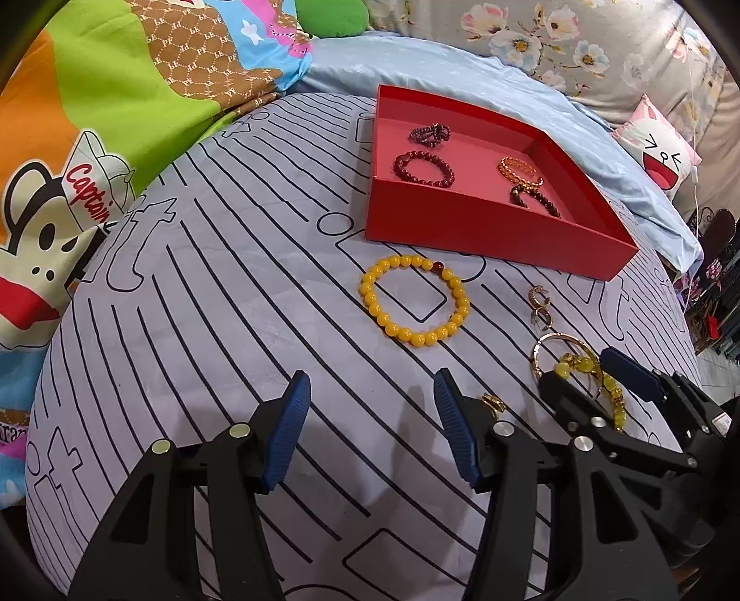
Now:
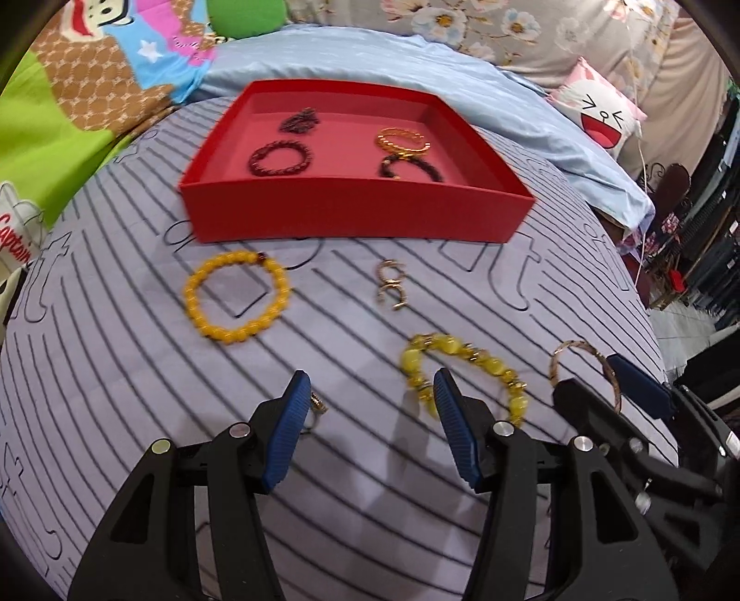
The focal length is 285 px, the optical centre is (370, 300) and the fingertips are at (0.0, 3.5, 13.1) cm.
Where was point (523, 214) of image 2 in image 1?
[627, 260]
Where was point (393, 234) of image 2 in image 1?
[535, 262]
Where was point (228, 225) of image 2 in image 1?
[401, 227]
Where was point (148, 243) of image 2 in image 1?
[296, 228]
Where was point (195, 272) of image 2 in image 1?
[367, 269]
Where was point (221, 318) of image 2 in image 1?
[406, 320]
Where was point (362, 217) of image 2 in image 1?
[511, 242]
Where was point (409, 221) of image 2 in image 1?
[546, 252]
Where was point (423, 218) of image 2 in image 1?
[556, 251]
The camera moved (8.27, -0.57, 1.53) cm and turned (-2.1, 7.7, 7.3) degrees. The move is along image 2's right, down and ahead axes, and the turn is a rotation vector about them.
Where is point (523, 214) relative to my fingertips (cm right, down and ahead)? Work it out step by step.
Same point in image 1: (627, 260)
Lens distortion: too large to triangulate
Depth ≈ 18.7 cm
Right of the camera ≈ 11.6 cm
Down from the camera ≈ -6.5 cm
From the fingertips = (right, down, depth) - fingertips = (11.6, -6.5, 18.7) - (0.0, 3.5, 13.1) = (11.6, -10.0, 5.6) cm
Between the fingers? no
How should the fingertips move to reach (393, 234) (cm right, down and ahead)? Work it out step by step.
Same point in image 1: (535, 262)
Lens distortion: too large to triangulate
Depth ≈ 19.2 cm
Right of the camera ≈ 1.6 cm
Down from the camera ≈ -4.6 cm
From the fingertips = (right, down, depth) - fingertips = (1.6, -4.6, 19.2) - (0.0, 3.5, 13.1) = (1.6, -8.1, 6.1) cm
Between the fingers? no
